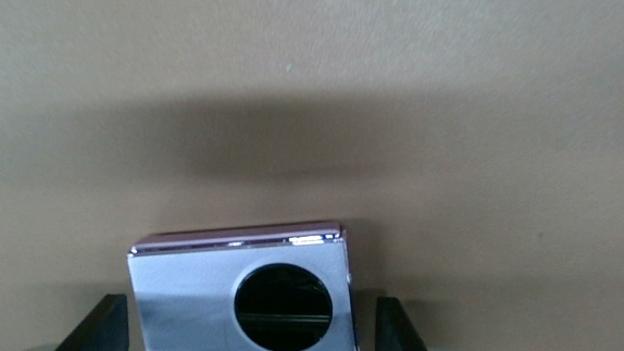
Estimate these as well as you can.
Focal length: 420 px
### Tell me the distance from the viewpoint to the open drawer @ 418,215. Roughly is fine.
I can't see the open drawer here.

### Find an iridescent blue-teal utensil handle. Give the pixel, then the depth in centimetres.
This photo doesn't show any iridescent blue-teal utensil handle.

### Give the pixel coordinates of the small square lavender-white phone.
245,317

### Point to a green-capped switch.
I don't see any green-capped switch in this image.

